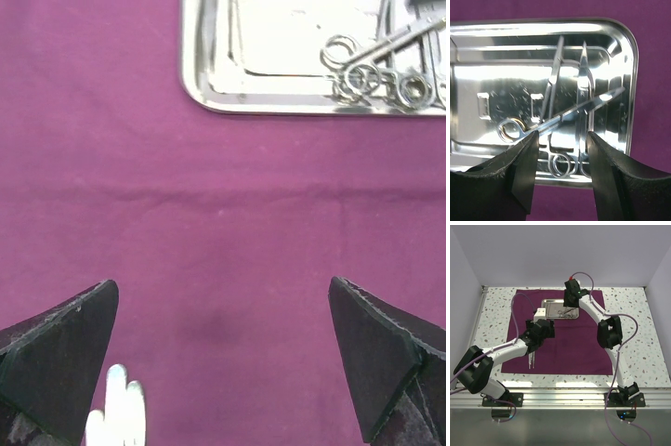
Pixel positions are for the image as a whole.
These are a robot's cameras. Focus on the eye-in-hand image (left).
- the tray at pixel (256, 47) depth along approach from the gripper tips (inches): 8.1
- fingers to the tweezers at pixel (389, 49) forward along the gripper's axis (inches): 8.3
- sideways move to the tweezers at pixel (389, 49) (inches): 4.9 right
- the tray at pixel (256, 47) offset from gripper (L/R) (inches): 0.8 right
